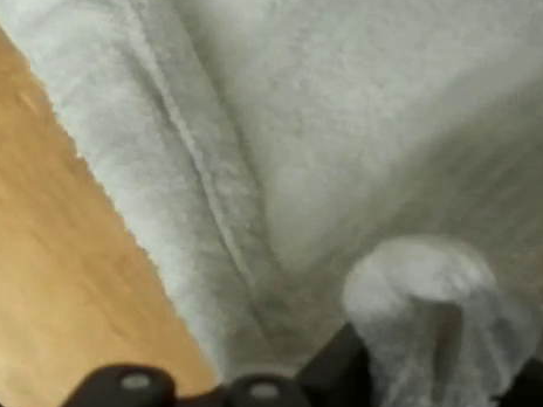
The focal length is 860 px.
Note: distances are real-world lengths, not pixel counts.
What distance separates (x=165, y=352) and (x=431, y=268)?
0.18 metres

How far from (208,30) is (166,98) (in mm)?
31

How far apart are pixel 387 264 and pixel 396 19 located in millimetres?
98

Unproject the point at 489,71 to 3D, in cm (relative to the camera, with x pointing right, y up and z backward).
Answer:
(5.3, 3.2, -21.4)

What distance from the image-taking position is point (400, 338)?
0.454 ft

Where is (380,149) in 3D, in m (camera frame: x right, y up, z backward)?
(0.028, 0.014, -0.222)

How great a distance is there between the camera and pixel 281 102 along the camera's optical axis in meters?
0.23

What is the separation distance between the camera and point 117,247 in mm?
290

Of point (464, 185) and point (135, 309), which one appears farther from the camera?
point (135, 309)

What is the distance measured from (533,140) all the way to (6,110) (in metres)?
0.17

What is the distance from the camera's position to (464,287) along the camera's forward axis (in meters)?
0.14

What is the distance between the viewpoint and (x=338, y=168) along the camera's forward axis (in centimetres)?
22.4

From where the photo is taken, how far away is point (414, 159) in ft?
0.72

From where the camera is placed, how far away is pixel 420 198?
0.21 meters

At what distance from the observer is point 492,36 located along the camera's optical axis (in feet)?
0.70

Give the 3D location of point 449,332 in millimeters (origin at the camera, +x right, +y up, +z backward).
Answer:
(29, -21, -141)

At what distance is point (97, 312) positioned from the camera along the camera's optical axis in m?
0.30

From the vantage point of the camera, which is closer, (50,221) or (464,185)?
(464,185)

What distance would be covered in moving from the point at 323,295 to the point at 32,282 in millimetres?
138

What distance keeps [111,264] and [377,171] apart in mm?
114
